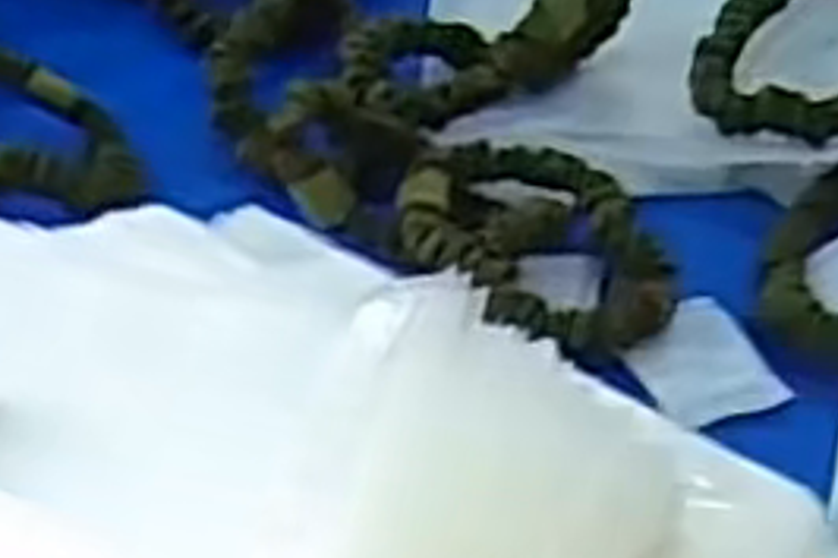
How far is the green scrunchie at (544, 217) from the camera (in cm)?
48.7
